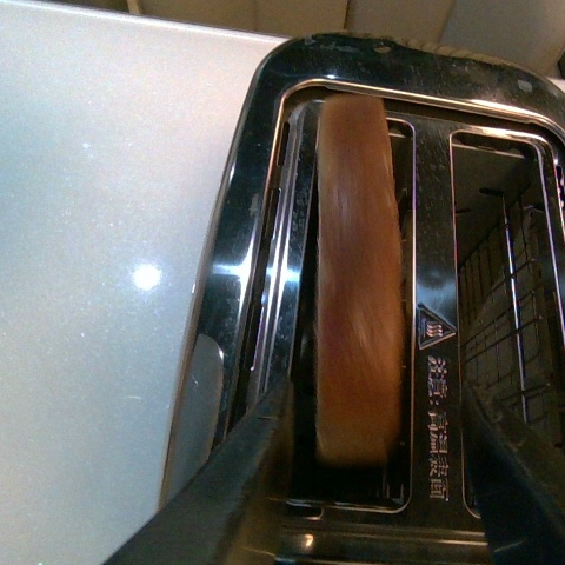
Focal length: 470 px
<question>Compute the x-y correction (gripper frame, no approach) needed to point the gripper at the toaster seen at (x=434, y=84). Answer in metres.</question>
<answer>right: 0.031 / up: 0.046</answer>
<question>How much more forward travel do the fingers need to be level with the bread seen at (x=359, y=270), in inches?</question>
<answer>1.0</answer>
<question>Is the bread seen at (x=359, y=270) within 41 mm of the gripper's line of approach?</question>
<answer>Yes.</answer>
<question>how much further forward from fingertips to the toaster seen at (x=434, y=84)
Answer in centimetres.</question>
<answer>13.7</answer>
